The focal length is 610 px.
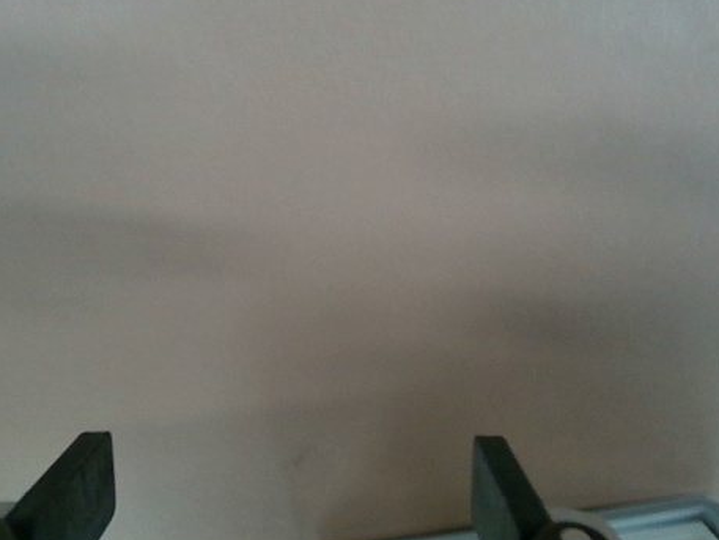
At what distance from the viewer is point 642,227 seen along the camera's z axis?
35.0cm

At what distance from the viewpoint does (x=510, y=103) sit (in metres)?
0.321

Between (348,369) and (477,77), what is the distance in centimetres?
18.6

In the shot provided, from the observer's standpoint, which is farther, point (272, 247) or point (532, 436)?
point (532, 436)

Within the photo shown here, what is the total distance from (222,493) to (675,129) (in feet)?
1.168

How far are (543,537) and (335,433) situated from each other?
0.970 feet

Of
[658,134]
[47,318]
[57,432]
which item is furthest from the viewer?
[57,432]

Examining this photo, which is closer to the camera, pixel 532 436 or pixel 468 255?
pixel 468 255

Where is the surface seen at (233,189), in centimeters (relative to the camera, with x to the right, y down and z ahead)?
(-7.0, -4.5, 33.4)

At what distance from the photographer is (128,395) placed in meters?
0.383

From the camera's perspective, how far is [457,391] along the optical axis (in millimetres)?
388

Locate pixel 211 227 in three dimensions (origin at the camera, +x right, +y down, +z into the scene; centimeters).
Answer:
(-8.4, -2.4, 34.2)

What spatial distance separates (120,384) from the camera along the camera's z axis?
14.97 inches

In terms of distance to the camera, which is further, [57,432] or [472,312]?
[57,432]

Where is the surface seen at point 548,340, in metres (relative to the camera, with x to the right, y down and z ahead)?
(0.114, 0.042, 0.376)

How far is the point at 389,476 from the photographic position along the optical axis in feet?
1.353

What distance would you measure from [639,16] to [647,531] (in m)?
0.320

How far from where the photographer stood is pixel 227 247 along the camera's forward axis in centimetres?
34.7

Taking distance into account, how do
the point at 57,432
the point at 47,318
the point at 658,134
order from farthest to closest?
the point at 57,432 > the point at 47,318 > the point at 658,134

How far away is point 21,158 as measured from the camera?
324mm

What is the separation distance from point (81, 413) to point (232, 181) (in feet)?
0.612

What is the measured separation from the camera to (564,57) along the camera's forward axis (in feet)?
1.025

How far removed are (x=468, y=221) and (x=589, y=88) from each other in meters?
0.093
